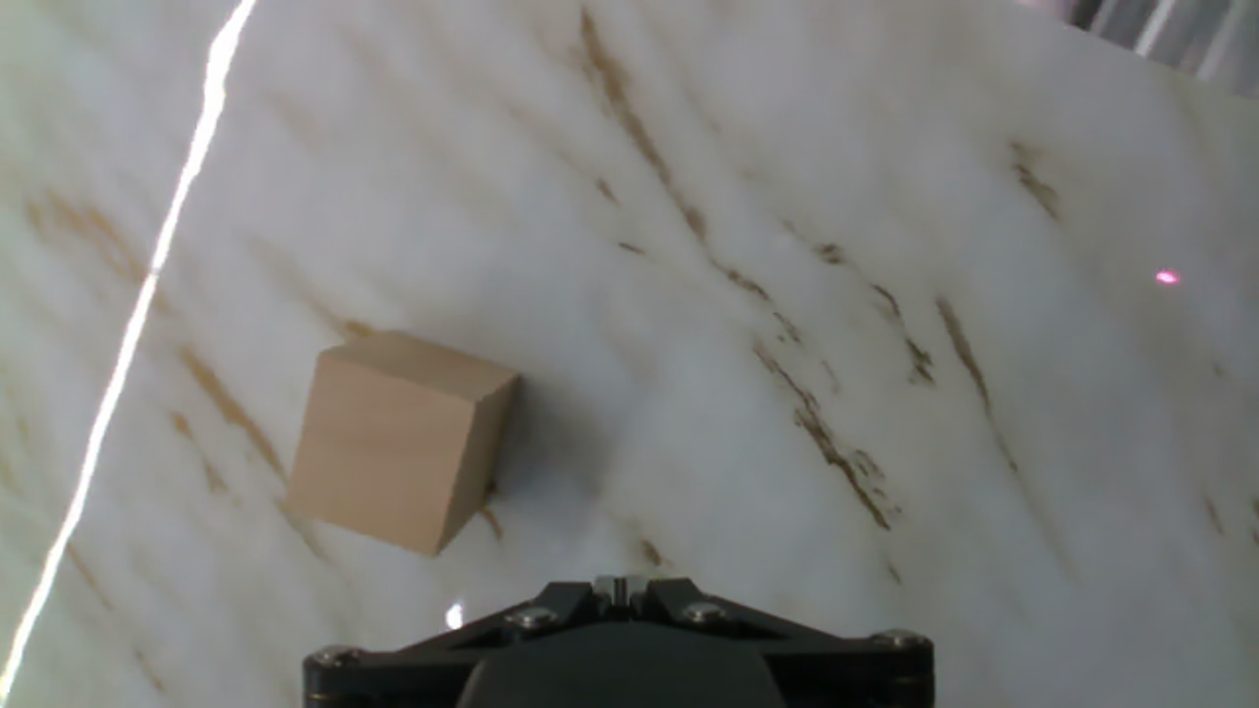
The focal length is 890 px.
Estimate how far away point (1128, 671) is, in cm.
33.4
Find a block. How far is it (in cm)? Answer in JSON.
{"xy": [408, 402], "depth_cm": 29.4}
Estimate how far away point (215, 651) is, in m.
0.379
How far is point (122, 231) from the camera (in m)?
0.356
